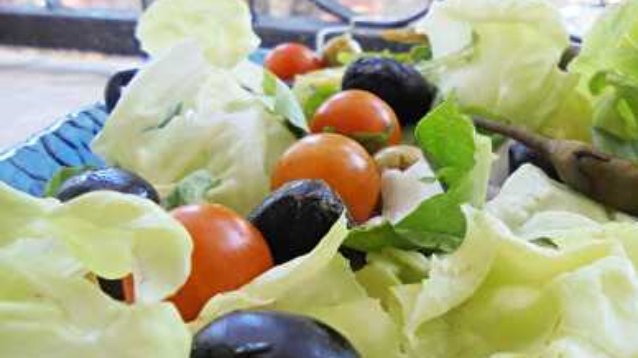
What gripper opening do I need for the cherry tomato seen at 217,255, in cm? roughly 1.8 centimetres
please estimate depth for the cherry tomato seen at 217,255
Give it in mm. That's 198 millimetres.
